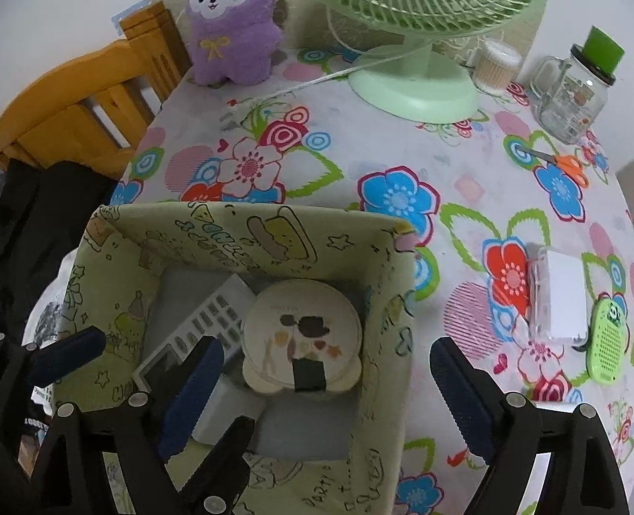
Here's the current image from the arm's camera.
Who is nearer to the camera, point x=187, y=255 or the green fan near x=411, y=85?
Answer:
point x=187, y=255
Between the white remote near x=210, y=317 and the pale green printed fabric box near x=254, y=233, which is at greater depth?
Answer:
the white remote
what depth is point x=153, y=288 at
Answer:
20.6cm
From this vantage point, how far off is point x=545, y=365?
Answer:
17.6cm
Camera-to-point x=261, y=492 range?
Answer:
10.3cm
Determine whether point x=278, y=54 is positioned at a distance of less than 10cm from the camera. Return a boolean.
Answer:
false
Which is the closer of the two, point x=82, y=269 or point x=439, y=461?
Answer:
point x=82, y=269
